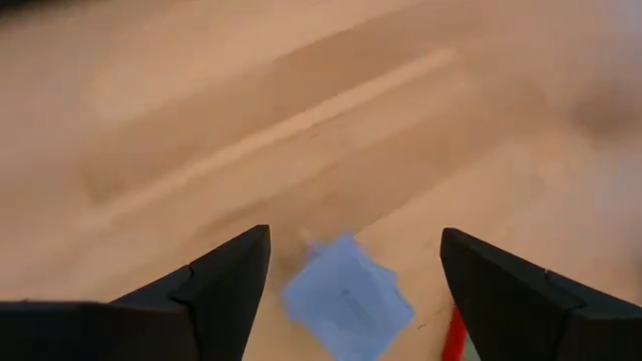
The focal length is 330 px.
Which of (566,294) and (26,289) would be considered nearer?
(566,294)

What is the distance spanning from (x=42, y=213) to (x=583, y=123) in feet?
1.330

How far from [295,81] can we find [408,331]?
19.0cm

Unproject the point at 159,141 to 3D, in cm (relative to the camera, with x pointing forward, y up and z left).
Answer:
(21.2, 2.8, 10.8)

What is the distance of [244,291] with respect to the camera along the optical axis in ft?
0.274

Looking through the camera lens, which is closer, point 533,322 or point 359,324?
point 533,322

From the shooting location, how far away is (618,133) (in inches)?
11.02

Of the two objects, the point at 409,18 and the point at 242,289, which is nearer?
the point at 242,289

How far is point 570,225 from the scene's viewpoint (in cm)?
25.1

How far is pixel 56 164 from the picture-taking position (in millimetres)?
199

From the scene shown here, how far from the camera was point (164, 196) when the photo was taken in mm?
205

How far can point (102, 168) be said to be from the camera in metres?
0.203

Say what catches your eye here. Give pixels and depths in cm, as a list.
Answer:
- lavender block [345, 299]: 15.6 cm

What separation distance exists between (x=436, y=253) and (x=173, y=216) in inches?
7.01

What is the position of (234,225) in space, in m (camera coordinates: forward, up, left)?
(0.209, -0.026, 0.058)

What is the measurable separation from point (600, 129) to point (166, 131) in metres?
0.349

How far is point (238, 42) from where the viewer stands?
0.780ft

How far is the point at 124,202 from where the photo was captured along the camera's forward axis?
20.1 centimetres
